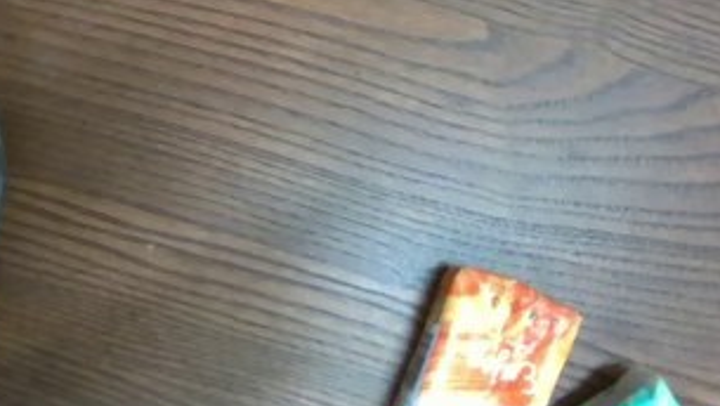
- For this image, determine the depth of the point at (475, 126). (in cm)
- 35.0 cm
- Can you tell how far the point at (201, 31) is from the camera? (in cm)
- 33.4 cm
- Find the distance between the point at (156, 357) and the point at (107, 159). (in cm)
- 9.0 cm
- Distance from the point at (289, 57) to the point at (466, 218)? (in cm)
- 10.5 cm
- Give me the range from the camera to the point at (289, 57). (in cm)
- 33.9 cm
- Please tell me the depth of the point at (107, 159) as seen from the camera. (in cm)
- 32.5 cm
